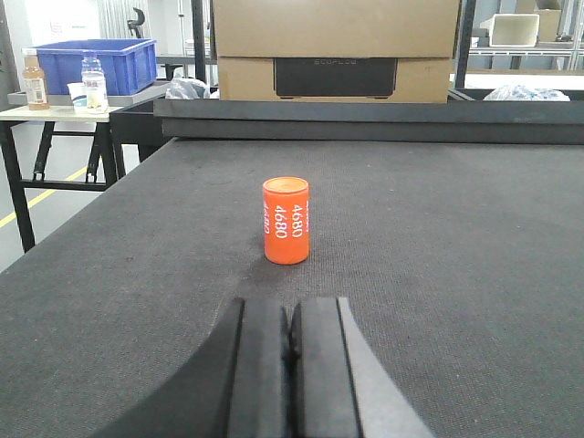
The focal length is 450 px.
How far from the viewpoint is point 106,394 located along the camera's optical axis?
0.997 feet

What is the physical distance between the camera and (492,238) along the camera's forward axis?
0.516 m

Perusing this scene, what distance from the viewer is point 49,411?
292 millimetres

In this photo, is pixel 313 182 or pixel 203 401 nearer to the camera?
pixel 203 401

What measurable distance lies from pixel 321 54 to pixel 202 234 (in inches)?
20.00

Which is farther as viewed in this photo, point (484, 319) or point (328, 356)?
point (484, 319)

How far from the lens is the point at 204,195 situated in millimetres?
647

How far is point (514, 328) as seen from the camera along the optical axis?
0.367 metres

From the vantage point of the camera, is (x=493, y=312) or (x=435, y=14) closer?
(x=493, y=312)

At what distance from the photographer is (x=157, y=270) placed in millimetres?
453

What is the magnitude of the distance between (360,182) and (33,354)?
48.6cm

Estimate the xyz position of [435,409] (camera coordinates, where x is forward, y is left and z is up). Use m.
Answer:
(0.291, -0.097, -0.134)

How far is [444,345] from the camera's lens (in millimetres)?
348

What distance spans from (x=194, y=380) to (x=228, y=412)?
0.011 m

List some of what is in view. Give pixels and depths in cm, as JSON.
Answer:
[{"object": "orange cylinder", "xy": [286, 221], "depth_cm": 44.0}]

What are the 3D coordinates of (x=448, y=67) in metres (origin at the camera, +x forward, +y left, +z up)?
(0.904, -0.328, 0.263)

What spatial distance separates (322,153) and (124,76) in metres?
0.943

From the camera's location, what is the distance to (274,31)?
86.5cm
